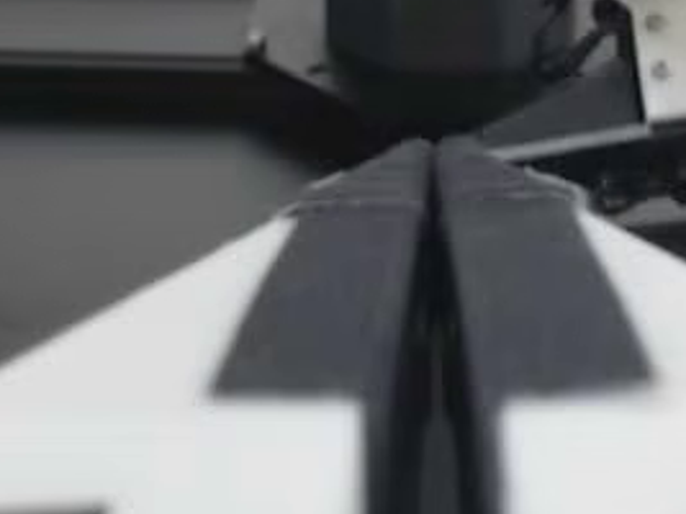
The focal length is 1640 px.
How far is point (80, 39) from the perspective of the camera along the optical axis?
755 millimetres

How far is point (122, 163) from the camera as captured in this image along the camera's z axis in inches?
26.79

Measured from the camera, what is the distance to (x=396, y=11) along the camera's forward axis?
682 mm

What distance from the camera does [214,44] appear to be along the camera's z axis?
2.475ft

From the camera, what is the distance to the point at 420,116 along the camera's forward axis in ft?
2.193

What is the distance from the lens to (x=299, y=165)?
677 mm
